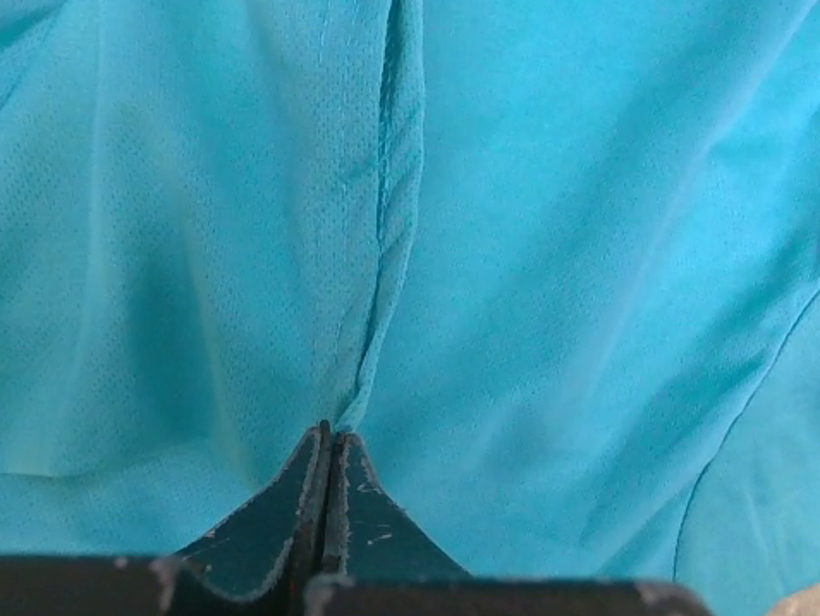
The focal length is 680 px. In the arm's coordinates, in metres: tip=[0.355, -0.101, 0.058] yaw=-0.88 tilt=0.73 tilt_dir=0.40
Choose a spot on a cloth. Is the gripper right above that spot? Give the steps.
Cloth: pixel (532, 217)
Going straight down, the gripper lands at: (314, 414)
Gap right in the picture ≈ 0.068 m
Gap up in the picture ≈ 0.052 m
Picture right, in the arm's axes = (cos(yaw), sin(yaw)) = (cos(-0.88), sin(-0.88)) = (0.637, -0.771)
Picture up, in the arm's axes = (-sin(yaw), cos(yaw)) = (0.771, 0.637)
Move = gap right × picture right + gap up × picture up = 0.068 × (0.637, -0.771) + 0.052 × (0.771, 0.637) = (0.083, -0.019) m
Target = tip + move = (0.355, -0.101) + (0.083, -0.019) = (0.438, -0.120) m
Length of the move = √(0.083² + (-0.019)²) = 0.085 m
Lined up (within 0.02 m)? 0.085 ≥ 0.02, so no
